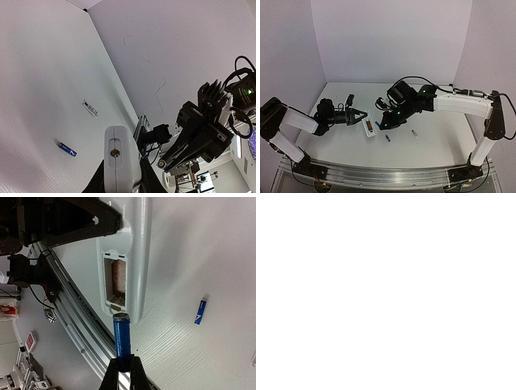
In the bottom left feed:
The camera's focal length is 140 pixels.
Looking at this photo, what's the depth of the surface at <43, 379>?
Around 0.473 meters.
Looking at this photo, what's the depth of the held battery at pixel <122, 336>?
Around 0.086 meters.
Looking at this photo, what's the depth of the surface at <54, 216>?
Around 0.103 meters.
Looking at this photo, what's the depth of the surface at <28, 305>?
Around 0.512 meters.
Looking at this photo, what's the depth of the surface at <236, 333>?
Around 0.184 meters.
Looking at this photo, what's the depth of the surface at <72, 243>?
Around 0.380 meters.
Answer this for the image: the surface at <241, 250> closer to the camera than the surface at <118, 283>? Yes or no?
No.
